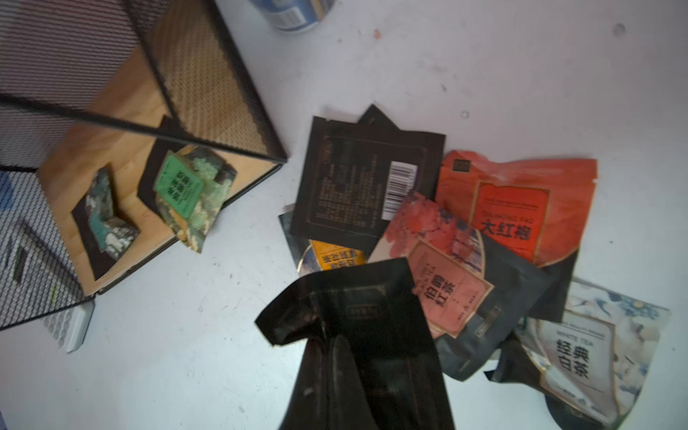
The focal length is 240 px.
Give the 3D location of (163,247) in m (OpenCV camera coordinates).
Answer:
(-0.174, 0.031, 0.242)

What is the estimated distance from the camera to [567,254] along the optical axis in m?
0.135

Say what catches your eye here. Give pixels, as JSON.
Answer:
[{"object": "black tea bag", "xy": [354, 297]}]

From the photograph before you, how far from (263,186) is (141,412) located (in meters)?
0.313

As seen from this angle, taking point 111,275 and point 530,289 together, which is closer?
point 530,289

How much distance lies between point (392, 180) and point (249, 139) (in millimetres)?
114

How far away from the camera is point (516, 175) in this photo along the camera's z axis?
0.466 ft

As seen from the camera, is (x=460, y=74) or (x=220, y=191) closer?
(x=460, y=74)

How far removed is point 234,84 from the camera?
0.617 feet

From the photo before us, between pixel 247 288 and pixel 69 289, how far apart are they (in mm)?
259

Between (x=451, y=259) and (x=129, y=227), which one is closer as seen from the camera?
(x=451, y=259)

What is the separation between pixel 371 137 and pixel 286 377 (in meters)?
0.206

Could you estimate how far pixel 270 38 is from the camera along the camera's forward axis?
0.188 m

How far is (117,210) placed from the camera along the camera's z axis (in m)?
0.241

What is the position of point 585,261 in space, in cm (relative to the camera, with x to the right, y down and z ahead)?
(14.7, 2.5, 14.2)

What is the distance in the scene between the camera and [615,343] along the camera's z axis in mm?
140

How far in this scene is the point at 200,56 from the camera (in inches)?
7.69

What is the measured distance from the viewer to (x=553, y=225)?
136 mm
